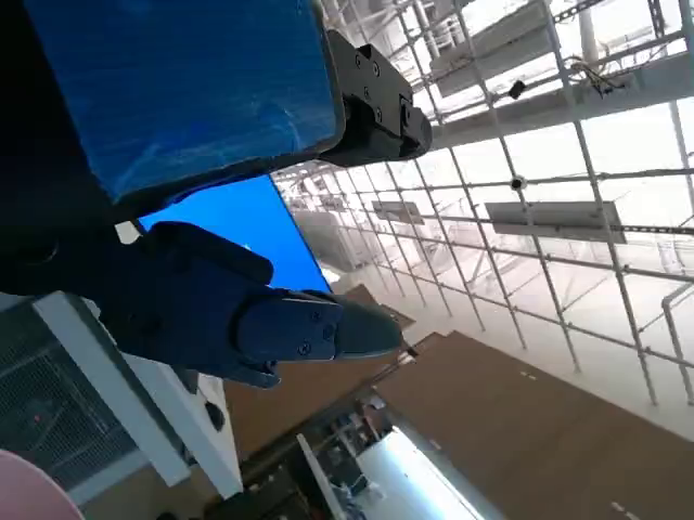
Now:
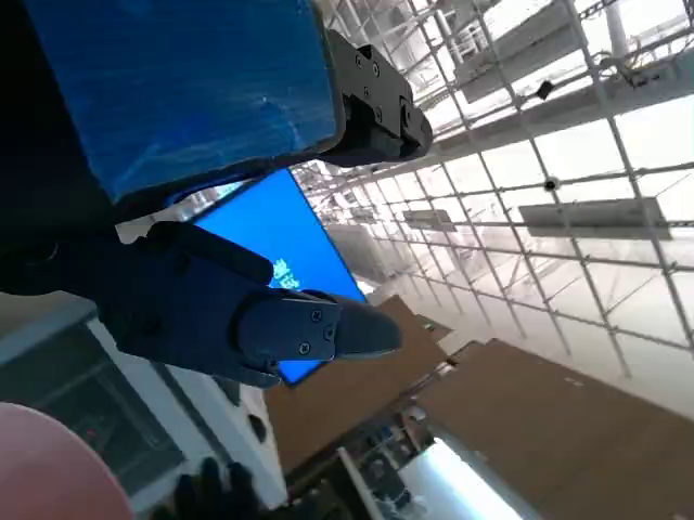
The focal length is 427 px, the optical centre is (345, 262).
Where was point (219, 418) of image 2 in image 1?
[174, 406]
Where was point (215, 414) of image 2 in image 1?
[169, 402]
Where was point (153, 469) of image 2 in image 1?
[102, 457]
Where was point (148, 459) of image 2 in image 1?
[96, 447]
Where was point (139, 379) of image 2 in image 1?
[89, 364]
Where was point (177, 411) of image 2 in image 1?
[129, 398]
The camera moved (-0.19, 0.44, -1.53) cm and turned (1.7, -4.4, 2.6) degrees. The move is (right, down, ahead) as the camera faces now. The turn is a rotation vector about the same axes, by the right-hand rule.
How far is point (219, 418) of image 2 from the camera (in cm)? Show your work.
Same point in image 1: (174, 406)
Lens distortion: small
With the camera's turn undone = (174, 406) rotated by (-1.7, 4.4, -2.6) degrees = (216, 423)
Parallax in y = 423 - 418 = 5 px, too small to triangulate
Depth: about 91.2 cm
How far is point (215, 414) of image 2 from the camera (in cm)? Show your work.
Same point in image 1: (169, 402)
Lens distortion: small
With the camera's turn undone = (169, 402) rotated by (-1.7, 4.4, -2.6) degrees = (211, 419)
Parallax in y = 419 - 414 = 5 px, too small to triangulate
Depth: about 91.0 cm
